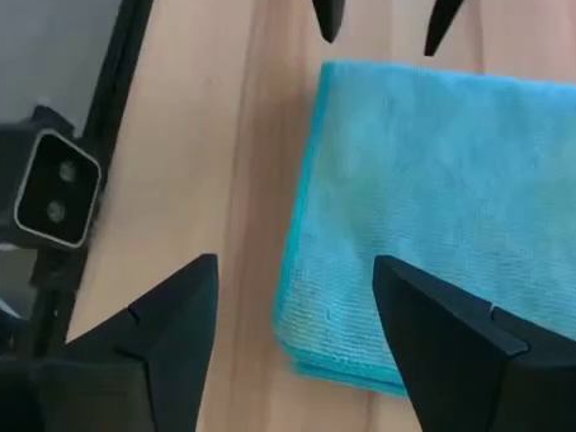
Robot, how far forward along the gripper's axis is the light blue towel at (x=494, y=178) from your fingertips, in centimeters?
7.8 cm

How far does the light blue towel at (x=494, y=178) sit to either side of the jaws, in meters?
0.089 m right

